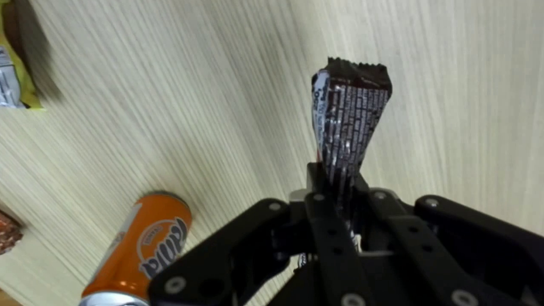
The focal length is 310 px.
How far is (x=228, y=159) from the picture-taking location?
274mm

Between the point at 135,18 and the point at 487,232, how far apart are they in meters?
0.231

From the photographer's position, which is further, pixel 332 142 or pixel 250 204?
pixel 250 204

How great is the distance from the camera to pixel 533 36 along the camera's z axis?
0.715 feet

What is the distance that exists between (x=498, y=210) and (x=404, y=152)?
4.93 inches

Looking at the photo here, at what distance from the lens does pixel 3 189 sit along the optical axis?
292 millimetres

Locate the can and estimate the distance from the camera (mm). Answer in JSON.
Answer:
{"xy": [157, 247], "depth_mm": 242}

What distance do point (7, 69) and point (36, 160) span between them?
0.098 metres

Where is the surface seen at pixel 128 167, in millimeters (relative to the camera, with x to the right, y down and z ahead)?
(-127, 13, 279)

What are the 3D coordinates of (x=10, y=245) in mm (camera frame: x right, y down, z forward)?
(-251, 89, 304)

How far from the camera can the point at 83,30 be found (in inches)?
8.59

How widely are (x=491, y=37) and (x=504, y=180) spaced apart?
0.453 ft

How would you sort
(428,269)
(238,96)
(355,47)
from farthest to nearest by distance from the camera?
1. (238,96)
2. (355,47)
3. (428,269)

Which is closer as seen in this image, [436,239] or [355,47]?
[436,239]

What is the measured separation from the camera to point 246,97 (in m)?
0.243

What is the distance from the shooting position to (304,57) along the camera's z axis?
8.93 inches

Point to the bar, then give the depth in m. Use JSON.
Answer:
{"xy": [353, 114], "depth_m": 0.128}

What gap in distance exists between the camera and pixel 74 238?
1.070ft

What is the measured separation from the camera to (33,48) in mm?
225
